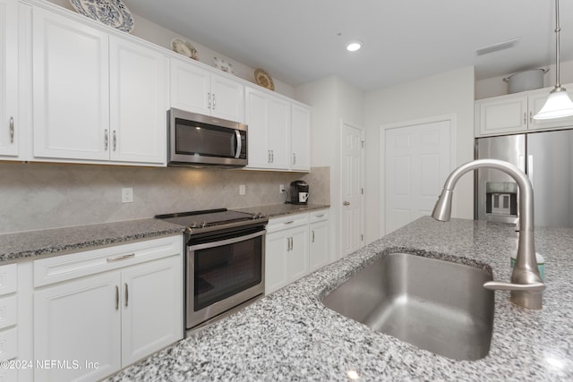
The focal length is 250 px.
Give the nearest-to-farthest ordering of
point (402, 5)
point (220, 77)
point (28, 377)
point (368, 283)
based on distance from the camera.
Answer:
point (368, 283)
point (28, 377)
point (402, 5)
point (220, 77)

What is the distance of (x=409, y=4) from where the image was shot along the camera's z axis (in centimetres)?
196

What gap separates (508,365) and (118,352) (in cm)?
190

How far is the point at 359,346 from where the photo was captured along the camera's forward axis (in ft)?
1.58

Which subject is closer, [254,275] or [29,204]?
[29,204]

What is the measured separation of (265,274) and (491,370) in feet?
6.96

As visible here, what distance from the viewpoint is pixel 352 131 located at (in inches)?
143

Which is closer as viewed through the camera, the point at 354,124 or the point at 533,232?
the point at 533,232

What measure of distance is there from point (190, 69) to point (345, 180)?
2306 mm

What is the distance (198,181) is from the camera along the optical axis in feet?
8.37

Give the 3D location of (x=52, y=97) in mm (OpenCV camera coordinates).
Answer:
(-1423, -566, 1492)

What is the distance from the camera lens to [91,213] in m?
1.88

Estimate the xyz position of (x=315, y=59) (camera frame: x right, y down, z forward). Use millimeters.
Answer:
(337, -1523, 2842)

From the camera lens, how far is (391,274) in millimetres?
1106

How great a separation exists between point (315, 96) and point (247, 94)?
121 cm

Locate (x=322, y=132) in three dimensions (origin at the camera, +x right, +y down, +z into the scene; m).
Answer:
(0.50, -0.80, 3.36)

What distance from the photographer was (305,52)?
269 centimetres

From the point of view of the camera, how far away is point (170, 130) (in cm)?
199

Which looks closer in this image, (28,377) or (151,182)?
(28,377)

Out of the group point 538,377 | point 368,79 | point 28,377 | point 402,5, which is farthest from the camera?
point 368,79

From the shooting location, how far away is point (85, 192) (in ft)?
6.07

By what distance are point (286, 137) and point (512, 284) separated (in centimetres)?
267

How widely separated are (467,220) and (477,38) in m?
1.85
